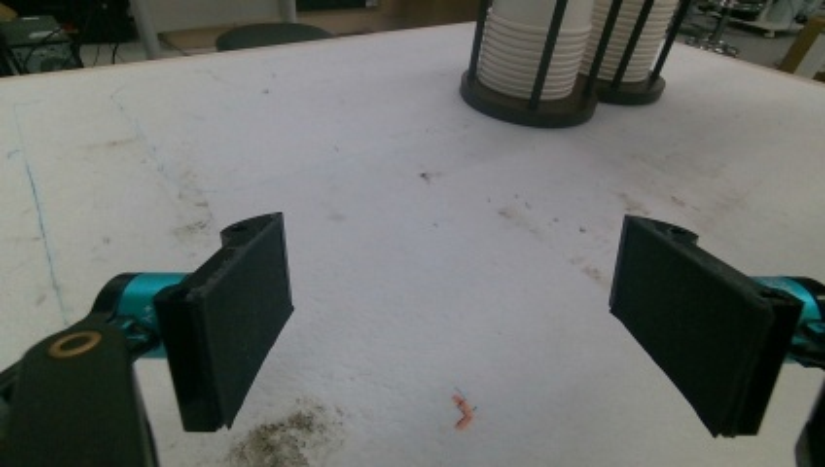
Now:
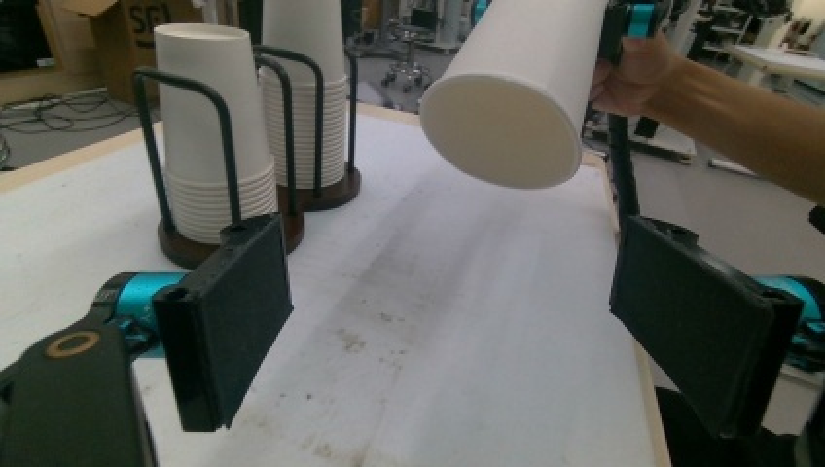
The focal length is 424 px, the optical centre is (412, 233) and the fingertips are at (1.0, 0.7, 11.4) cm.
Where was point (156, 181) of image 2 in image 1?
[476, 33]
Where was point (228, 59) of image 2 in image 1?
out of view
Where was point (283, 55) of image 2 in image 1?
out of view
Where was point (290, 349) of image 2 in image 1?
[569, 192]
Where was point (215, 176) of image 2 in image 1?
[539, 18]
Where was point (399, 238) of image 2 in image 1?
[704, 146]
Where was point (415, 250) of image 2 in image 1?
[722, 160]
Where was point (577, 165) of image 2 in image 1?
out of view
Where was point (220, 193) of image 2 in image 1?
[538, 39]
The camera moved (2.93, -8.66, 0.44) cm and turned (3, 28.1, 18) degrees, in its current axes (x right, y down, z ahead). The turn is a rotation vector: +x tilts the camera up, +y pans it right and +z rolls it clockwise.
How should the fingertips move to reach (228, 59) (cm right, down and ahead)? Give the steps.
In image 1: out of view, so can't triangulate
Depth by eye ≈ 25.3 cm
Right of the camera ≈ -11.1 cm
Down from the camera ≈ -10.5 cm
Offset = (right, down, depth) − fingertips = (-11.1, -10.5, 25.3) − (1.0, 0.7, 11.4) = (-12.1, -11.2, 13.9) cm
Between the fingers? no
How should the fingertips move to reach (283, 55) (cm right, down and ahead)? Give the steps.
In image 1: out of view, so can't triangulate
Depth by eye ≈ 31.4 cm
Right of the camera ≈ -9.7 cm
Down from the camera ≈ -13.3 cm
Offset = (right, down, depth) − fingertips = (-9.7, -13.3, 31.4) − (1.0, 0.7, 11.4) = (-10.7, -14.0, 20.0) cm
Between the fingers? no
